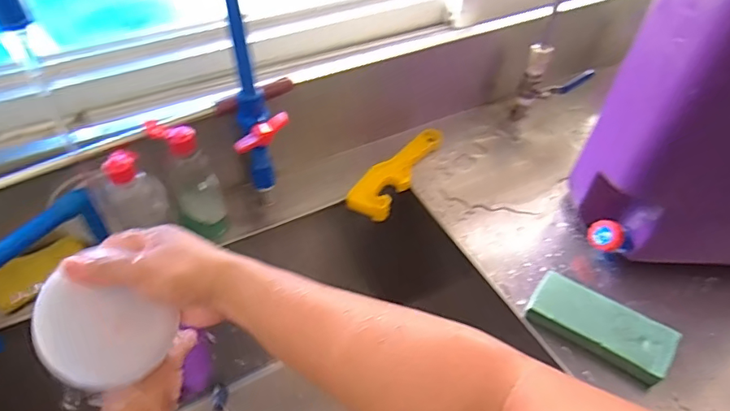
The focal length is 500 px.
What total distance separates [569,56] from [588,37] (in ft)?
0.195

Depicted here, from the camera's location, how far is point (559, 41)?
3.287 feet

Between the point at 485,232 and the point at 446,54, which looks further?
the point at 446,54

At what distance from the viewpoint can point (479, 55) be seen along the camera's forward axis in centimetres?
83.3

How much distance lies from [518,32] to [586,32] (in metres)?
0.250

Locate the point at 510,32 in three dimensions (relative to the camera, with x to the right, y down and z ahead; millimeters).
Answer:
(230, -272, 783)

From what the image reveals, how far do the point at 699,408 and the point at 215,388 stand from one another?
0.719m

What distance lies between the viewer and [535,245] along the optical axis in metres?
0.669

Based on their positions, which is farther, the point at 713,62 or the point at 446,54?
the point at 446,54

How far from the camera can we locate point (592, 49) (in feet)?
3.108

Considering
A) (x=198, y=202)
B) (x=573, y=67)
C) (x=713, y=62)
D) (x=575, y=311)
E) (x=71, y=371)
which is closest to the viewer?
(x=71, y=371)

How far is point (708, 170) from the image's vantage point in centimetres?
55.1

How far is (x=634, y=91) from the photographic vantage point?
0.536 metres

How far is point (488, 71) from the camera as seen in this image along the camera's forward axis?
2.754ft

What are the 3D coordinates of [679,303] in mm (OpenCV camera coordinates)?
(391, 122, 618)

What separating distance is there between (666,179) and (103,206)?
2.164ft

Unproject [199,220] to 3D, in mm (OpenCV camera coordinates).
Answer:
(-209, 19, 629)

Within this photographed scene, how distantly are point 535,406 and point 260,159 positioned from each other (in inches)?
18.04

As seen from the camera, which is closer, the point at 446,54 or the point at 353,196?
the point at 353,196

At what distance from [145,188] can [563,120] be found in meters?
0.679

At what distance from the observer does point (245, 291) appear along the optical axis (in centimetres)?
35.8

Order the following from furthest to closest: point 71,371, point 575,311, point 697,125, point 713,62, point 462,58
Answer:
1. point 462,58
2. point 575,311
3. point 697,125
4. point 713,62
5. point 71,371

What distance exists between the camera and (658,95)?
1.649 ft
